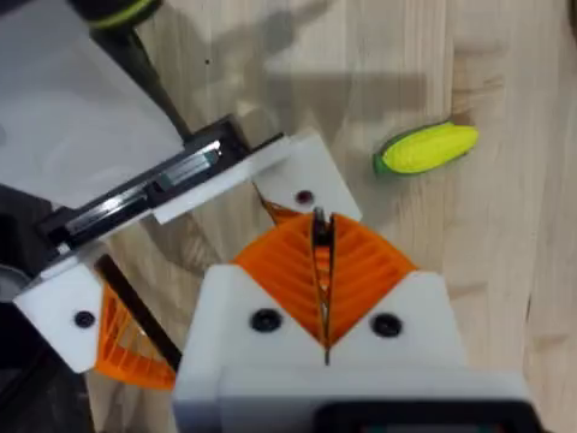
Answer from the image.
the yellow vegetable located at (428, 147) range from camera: 35.9 cm
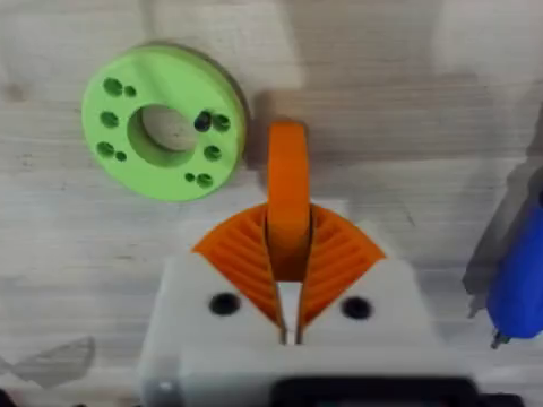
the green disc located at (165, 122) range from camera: 24.1 cm
